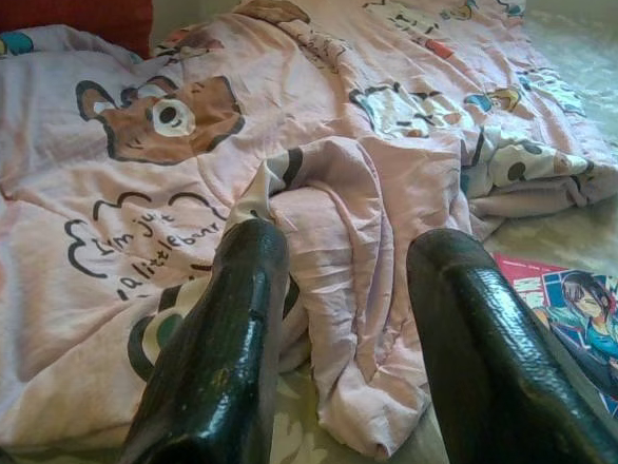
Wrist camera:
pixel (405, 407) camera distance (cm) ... 29
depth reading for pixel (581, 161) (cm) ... 46
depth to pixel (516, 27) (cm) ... 105
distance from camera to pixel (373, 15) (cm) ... 95
